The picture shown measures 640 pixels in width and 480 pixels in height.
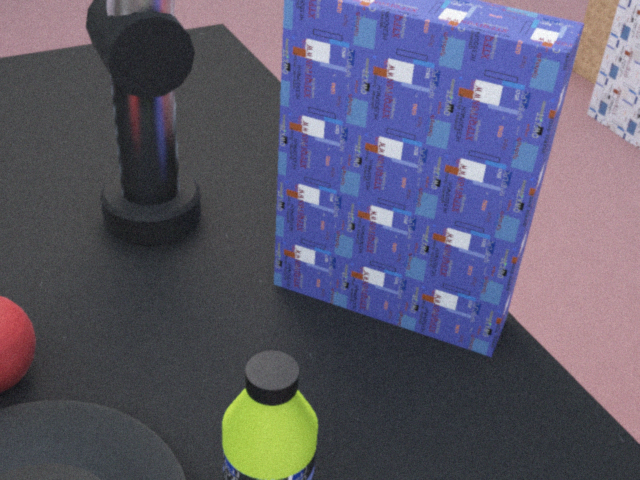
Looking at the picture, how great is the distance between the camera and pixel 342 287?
2.404ft

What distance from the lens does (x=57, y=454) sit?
59.9cm

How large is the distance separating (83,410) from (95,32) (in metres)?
0.31

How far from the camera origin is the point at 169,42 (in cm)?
68.8

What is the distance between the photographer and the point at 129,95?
720 mm

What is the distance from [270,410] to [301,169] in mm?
254

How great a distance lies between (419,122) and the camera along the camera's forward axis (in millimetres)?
613

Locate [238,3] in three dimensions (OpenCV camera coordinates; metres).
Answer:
(-0.337, -0.979, 3.527)

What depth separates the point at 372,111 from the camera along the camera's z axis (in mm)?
623

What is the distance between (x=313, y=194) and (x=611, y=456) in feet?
0.99

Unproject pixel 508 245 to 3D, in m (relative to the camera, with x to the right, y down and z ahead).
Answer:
(0.142, 0.004, 0.640)

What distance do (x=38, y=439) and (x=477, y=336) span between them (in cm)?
34.9

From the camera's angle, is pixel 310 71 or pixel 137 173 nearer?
pixel 310 71

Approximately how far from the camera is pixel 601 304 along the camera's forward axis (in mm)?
2158

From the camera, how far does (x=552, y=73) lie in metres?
0.55

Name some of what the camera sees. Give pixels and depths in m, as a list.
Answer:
- box (415, 156): 0.630 m

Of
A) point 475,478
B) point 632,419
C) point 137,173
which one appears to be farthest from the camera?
point 632,419

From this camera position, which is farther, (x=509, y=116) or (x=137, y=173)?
(x=137, y=173)
